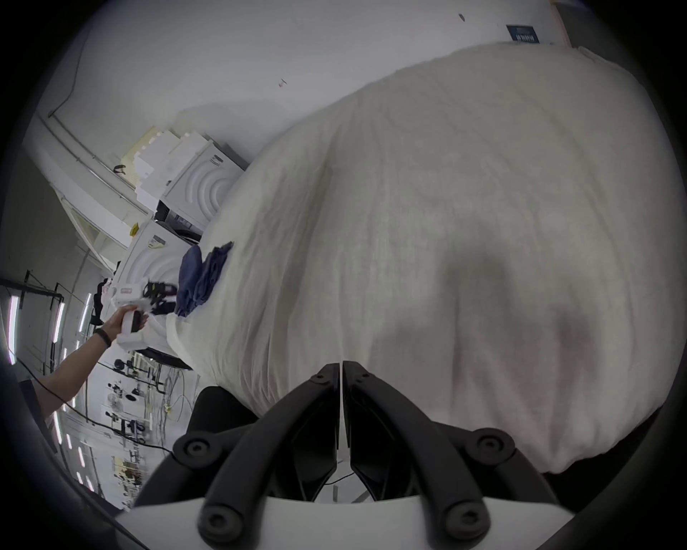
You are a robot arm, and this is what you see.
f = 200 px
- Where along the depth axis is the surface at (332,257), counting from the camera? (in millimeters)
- around 218 mm
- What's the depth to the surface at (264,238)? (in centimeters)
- around 34.2 cm
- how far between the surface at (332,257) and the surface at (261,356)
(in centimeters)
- around 14.4 cm
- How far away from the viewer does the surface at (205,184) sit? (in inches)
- around 37.3 in
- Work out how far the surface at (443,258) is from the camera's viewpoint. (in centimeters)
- around 14.5 cm
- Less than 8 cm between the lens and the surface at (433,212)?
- nope
